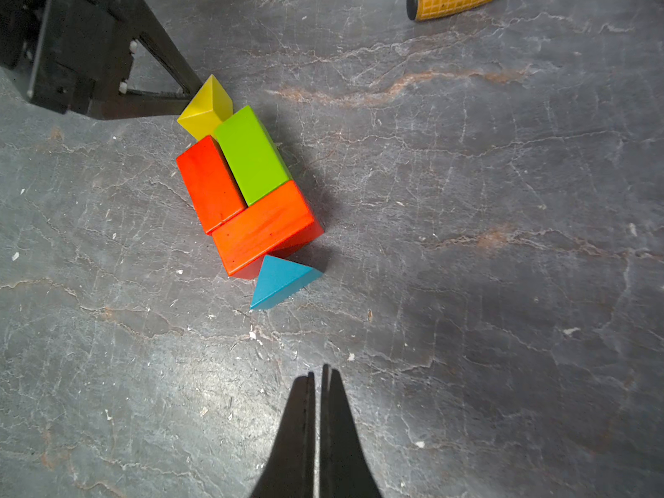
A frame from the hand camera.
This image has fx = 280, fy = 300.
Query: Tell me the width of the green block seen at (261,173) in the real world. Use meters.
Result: approx. 0.031 meters
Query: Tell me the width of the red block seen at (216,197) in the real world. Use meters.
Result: approx. 0.031 meters
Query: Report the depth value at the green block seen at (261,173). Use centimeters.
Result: approx. 17.4 centimeters
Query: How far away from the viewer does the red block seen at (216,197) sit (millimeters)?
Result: approx. 178 millimeters
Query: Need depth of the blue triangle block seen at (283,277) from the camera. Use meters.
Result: approx. 0.157 meters
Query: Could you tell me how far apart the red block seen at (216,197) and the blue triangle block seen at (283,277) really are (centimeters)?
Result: approx. 6.6 centimeters
